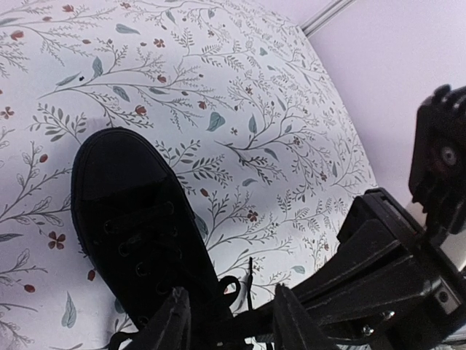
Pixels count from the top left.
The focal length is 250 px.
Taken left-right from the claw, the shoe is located 56 mm to the left.
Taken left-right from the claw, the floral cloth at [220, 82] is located 15 mm to the left.
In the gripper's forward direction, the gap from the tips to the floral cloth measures 273 mm.
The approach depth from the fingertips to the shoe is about 49 mm.
